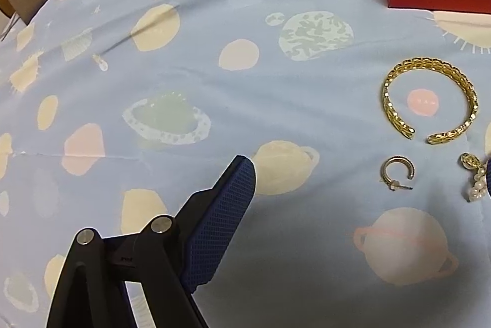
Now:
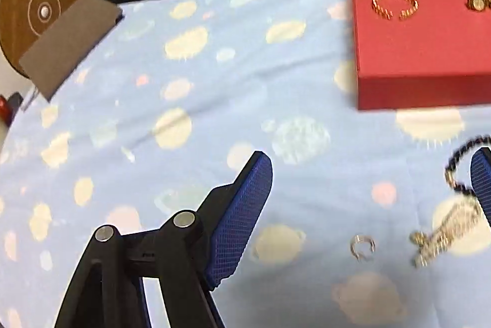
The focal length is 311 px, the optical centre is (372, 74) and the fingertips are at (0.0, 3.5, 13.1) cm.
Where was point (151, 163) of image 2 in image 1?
[125, 70]
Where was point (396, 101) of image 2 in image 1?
[433, 1]
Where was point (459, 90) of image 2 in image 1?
out of view
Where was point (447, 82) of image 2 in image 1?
out of view
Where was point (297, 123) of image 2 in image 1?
[311, 18]
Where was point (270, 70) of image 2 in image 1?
out of view
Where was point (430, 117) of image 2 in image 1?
[474, 20]
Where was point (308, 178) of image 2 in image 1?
[324, 80]
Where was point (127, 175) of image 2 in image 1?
[97, 86]
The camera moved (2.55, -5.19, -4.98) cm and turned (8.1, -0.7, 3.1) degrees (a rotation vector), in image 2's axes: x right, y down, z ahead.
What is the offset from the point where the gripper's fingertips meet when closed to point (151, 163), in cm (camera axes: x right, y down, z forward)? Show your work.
In image 1: (125, 70)
Lens distortion: too large to triangulate
Depth by eye ≈ 23.0 cm
Right of the camera ≈ -21.0 cm
Down from the camera ≈ 8.4 cm
From the fingertips = (right, down, depth) - fingertips = (-21.0, 8.4, 23.0) - (0.0, 3.5, 13.1) = (-21.0, 4.9, 9.9) cm
Is that point where the fingertips would close? no
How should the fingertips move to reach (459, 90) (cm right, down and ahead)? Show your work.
In image 1: out of view, so can't triangulate
Depth by eye ≈ 26.7 cm
Right of the camera ≈ 7.7 cm
Down from the camera ≈ 1.4 cm
From the fingertips = (right, down, depth) - fingertips = (7.7, 1.4, 26.7) - (0.0, 3.5, 13.1) = (7.7, -2.1, 13.6) cm
Is that point where the fingertips would close? no
